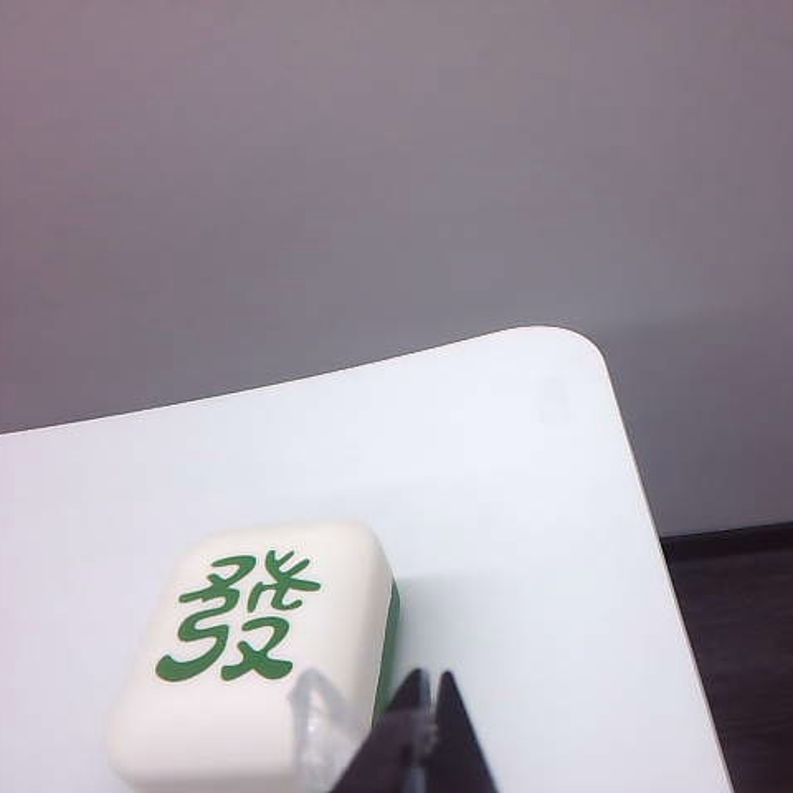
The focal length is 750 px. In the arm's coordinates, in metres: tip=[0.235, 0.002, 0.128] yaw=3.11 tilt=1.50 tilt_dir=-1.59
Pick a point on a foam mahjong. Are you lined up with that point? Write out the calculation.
Foam mahjong: at (251, 653)
Going straight down, the gripper lands: below the picture
Error right in the picture ~ -0.097 m
Error up in the picture ~ 0.098 m
Picture right, in the arm's axes = (cos(yaw), sin(yaw)) = (cos(3.11), sin(3.11)) = (-1.000, 0.032)
Picture up, in the arm's axes = (-sin(yaw), cos(yaw)) = (-0.032, -1.000)
Move = error right * picture right + error up * picture up = -0.097 * (-1.000, 0.032) + 0.098 * (-0.032, -1.000) = (0.094, -0.101) m
New position = tip + move = (0.235, 0.002) + (0.094, -0.101) = (0.329, -0.099) m
Distance to move = sqrt(0.094**2 + (-0.101)**2) = 0.138 m
Lined up (within 0.02 m)? 0.138 >= 0.02, so no
